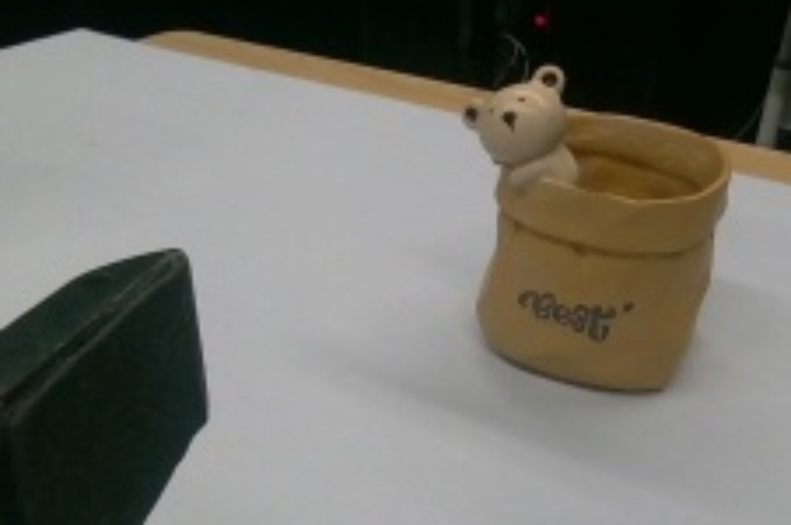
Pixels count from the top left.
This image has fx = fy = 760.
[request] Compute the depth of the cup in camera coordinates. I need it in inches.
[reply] 9.4
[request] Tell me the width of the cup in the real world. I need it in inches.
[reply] 2.8
